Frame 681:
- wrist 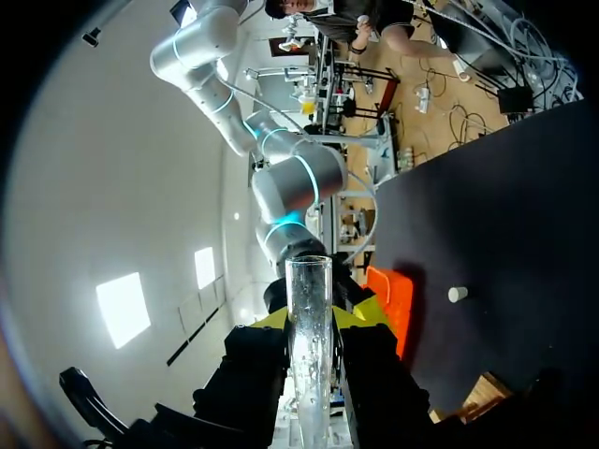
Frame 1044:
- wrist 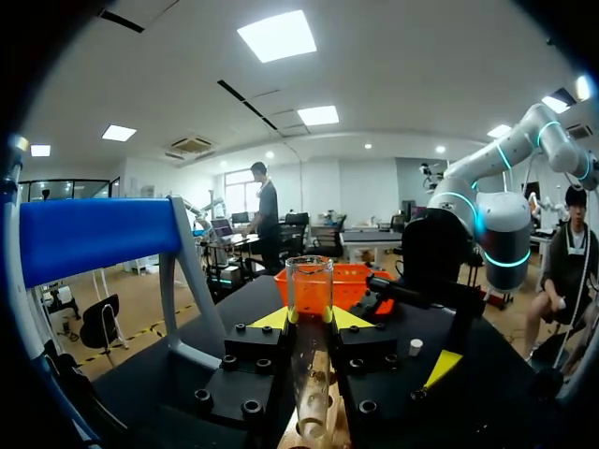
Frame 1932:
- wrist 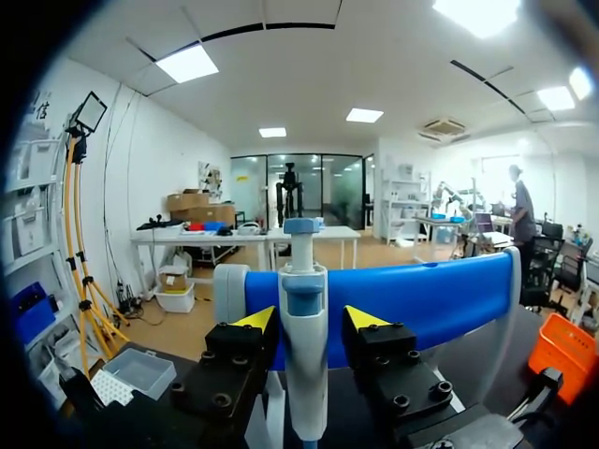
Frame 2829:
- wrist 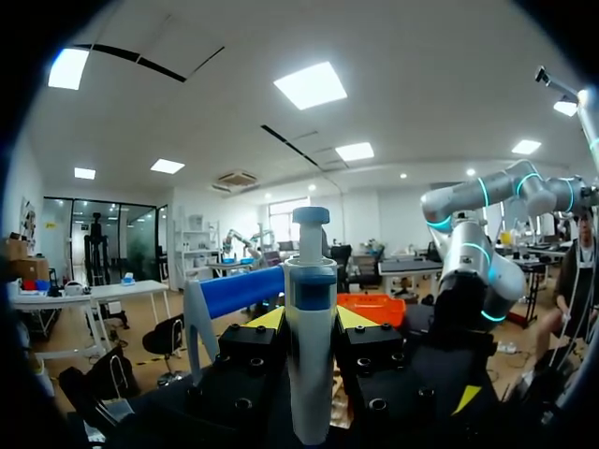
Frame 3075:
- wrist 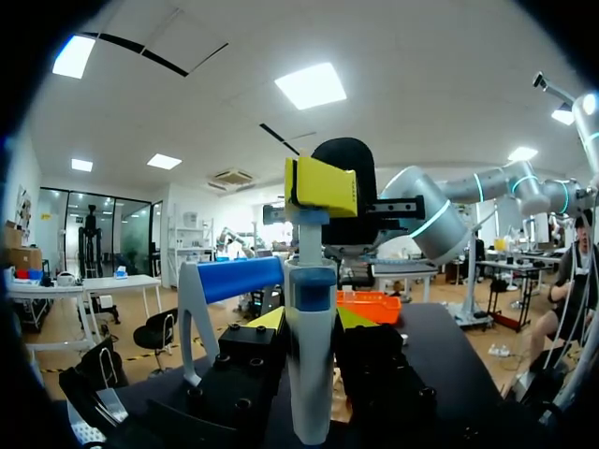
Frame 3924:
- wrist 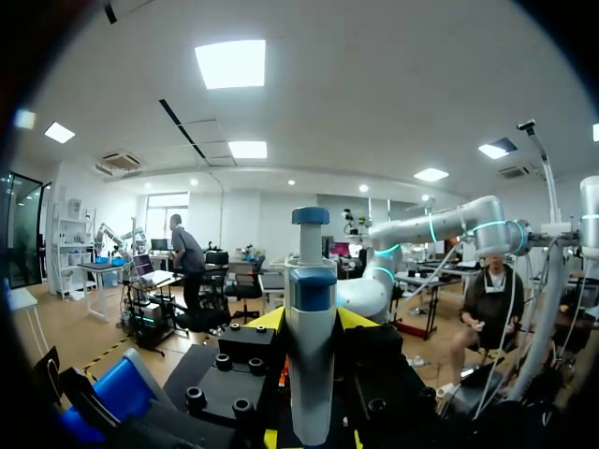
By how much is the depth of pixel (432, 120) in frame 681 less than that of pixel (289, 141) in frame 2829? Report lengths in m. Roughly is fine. 1.7 m
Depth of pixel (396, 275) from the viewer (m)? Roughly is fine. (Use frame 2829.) 1.8 m
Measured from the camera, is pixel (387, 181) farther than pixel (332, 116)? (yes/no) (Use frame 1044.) yes
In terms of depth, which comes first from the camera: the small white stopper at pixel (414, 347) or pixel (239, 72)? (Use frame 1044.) the small white stopper at pixel (414, 347)
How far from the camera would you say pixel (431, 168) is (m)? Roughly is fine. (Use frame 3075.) 3.5 m
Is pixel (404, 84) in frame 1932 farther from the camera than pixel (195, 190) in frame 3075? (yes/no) no
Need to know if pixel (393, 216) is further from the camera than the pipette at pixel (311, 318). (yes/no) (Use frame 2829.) yes
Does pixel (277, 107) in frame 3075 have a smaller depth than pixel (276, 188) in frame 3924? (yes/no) yes
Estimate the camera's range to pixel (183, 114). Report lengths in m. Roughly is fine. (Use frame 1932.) 2.4 m
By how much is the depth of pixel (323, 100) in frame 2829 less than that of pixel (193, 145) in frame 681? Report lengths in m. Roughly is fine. 0.6 m
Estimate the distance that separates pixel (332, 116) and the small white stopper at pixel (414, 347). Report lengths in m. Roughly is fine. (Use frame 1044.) 3.3 m
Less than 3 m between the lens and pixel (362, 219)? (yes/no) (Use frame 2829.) no
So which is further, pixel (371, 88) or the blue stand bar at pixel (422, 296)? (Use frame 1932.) pixel (371, 88)
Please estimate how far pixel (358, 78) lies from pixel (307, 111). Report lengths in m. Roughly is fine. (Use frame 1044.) 1.1 m
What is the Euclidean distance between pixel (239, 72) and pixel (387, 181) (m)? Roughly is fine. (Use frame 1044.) 4.4 m
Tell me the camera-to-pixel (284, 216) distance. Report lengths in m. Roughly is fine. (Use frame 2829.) 6.5 m
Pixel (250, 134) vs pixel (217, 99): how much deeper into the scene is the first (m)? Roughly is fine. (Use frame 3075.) 0.9 m
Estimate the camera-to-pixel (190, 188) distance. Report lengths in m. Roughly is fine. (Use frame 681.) 2.5 m
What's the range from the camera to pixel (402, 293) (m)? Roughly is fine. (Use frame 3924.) 4.0 m
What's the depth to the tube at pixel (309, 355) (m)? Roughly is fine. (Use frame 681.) 0.1 m
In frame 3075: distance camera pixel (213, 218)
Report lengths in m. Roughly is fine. 5.0 m
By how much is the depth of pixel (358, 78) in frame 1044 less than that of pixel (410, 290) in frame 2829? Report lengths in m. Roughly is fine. 1.1 m
